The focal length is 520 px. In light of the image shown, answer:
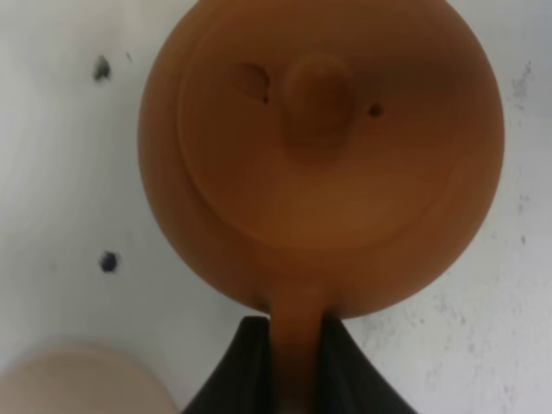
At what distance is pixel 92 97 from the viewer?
0.23 metres

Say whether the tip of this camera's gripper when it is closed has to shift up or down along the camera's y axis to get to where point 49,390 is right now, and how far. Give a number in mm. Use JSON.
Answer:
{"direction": "down", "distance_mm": 51}

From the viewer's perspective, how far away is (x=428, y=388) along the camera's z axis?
207 millimetres

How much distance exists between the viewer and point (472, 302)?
20.3 centimetres

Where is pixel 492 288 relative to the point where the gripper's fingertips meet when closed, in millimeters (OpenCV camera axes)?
(77, 0, 77)

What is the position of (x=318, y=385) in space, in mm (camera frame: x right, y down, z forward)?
(8, 35, 106)

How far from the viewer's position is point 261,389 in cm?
9.7

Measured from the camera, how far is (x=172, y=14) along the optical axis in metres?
0.22

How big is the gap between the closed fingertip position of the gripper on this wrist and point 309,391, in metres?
0.02

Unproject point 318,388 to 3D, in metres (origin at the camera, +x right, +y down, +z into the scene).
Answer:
(0.008, 0.036, 0.106)

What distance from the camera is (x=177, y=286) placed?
0.23 m

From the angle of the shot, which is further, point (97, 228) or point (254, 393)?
point (97, 228)

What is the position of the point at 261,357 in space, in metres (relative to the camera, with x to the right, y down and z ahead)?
(-0.004, 0.028, 0.100)

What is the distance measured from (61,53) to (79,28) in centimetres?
1.4

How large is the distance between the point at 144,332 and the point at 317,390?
0.464 feet

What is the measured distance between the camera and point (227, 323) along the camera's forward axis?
222 mm

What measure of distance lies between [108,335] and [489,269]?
0.16 m

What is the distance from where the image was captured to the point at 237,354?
0.10m

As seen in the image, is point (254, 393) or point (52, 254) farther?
point (52, 254)

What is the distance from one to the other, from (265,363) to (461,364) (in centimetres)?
13.0

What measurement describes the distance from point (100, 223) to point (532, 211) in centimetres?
17.8

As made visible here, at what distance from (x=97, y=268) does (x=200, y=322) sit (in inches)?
2.12

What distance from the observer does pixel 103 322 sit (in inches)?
9.24

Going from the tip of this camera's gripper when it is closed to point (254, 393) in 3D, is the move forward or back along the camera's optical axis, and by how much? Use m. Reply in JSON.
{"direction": "back", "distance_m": 0.036}
